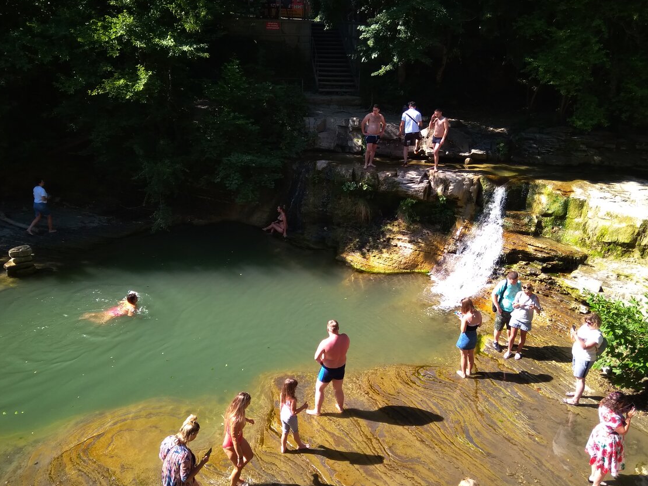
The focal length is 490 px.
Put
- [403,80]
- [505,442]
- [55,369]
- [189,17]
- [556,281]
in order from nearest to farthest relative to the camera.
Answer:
[505,442] → [55,369] → [556,281] → [189,17] → [403,80]

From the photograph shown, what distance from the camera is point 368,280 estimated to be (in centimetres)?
1225

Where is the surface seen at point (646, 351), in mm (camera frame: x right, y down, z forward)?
(4771, 1601, 7136)

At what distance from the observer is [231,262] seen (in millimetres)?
13051

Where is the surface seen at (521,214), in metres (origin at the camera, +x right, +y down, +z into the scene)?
(4.97, -0.72, 12.15)

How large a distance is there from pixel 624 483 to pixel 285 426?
434 cm

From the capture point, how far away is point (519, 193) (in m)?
12.4

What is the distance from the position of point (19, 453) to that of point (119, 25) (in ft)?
34.6

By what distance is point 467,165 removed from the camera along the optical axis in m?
14.3

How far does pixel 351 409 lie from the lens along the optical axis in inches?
301

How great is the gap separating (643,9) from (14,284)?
1694cm

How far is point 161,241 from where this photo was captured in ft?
46.6

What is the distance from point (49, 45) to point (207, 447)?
1169 cm

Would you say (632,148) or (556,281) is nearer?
(556,281)

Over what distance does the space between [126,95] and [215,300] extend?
238 inches

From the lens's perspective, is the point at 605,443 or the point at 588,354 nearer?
the point at 605,443

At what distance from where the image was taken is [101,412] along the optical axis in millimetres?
7793

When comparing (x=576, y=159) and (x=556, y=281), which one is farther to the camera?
(x=576, y=159)

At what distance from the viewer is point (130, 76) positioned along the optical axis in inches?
516

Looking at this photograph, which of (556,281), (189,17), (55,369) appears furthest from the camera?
(189,17)

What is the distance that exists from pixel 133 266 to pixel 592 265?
11.0 meters

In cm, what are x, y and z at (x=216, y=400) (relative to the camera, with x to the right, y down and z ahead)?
(-179, 263, 810)

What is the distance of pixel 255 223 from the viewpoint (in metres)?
15.3
